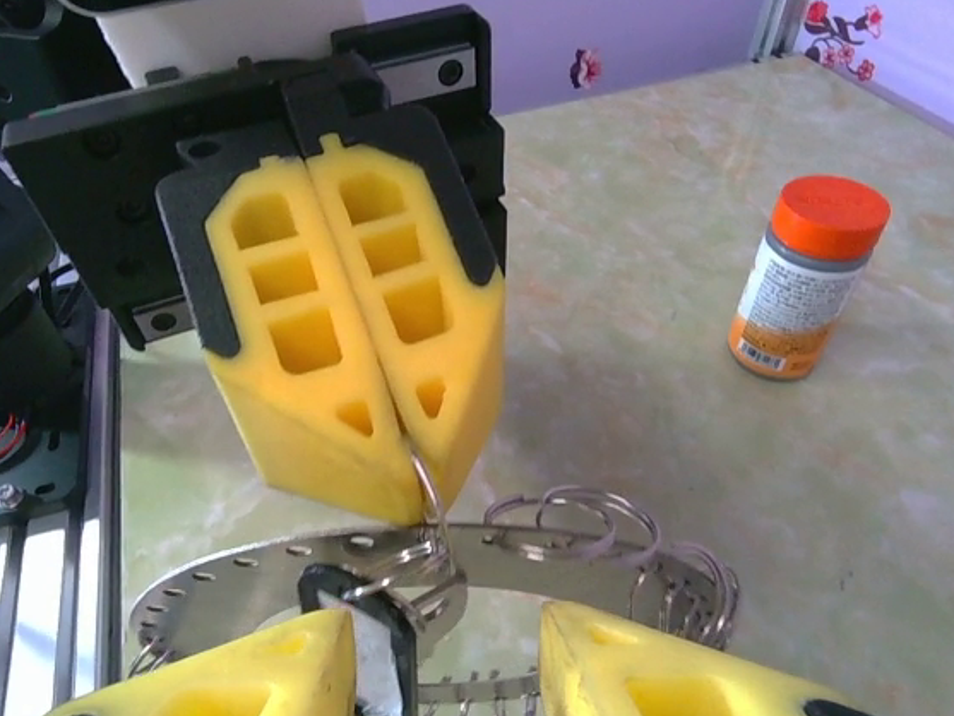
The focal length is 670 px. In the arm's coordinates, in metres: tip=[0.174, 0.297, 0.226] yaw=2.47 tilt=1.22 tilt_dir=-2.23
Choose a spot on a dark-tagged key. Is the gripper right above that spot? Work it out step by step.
Dark-tagged key: pixel (372, 636)
Where the gripper would land: below the image
Offset right in the image ≈ -0.013 m
Offset up in the image ≈ 0.008 m
Image right, in the arm's axes = (cos(yaw), sin(yaw)) = (cos(2.47), sin(2.47)) = (-0.783, 0.622)
Image up, in the arm's axes = (-sin(yaw), cos(yaw)) = (-0.622, -0.783)
Move = offset right × image right + offset up × image up = -0.013 × (-0.783, 0.622) + 0.008 × (-0.622, -0.783) = (0.005, -0.014) m
Goal = tip + move = (0.174, 0.297) + (0.005, -0.014) = (0.179, 0.283) m
Length of the move = √(0.005² + (-0.014)²) = 0.015 m
Lined up (within 0.02 m)? 0.015 < 0.02, so yes
